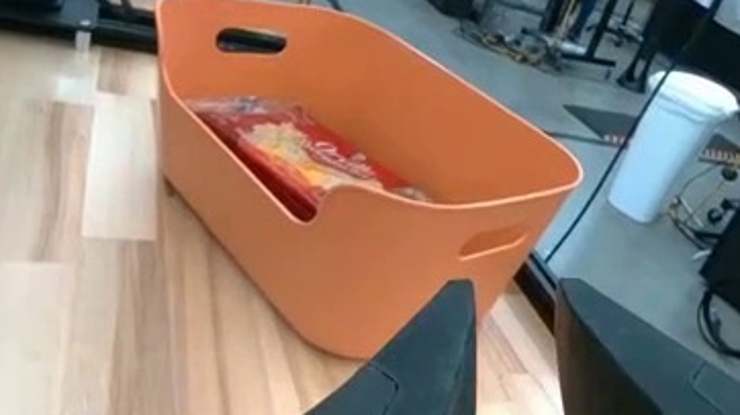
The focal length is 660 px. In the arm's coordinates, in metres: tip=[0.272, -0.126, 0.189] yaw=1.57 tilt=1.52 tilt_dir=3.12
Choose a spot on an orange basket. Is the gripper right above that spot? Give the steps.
Orange basket: at (348, 268)
Going straight down, the gripper lands: below the picture
Error right in the picture ≈ -0.025 m
Error up in the picture ≈ 0.205 m
Picture right, in the arm's axes = (cos(yaw), sin(yaw)) = (cos(1.57), sin(1.57)) = (0.001, 1.000)
Picture up, in the arm's axes = (-sin(yaw), cos(yaw)) = (-1.000, 0.001)
Move = error right · picture right + error up · picture up = -0.025 · (0.001, 1.000) + 0.205 · (-1.000, 0.001) = (-0.205, -0.025) m
Goal = tip + move = (0.272, -0.126) + (-0.205, -0.025) = (0.067, -0.151) m
Distance to move = √((-0.205)² + (-0.025)²) = 0.207 m
Lined up (within 0.02 m)? 0.207 ≥ 0.02, so no
